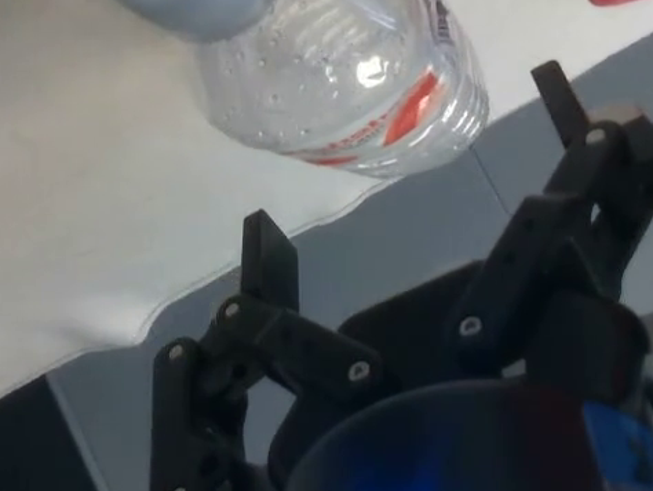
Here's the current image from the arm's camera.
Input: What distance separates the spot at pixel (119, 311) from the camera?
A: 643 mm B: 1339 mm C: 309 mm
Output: A
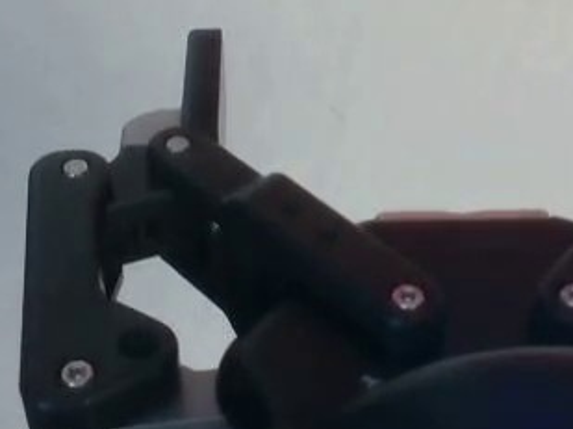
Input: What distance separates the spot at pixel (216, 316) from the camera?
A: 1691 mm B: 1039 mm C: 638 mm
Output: C
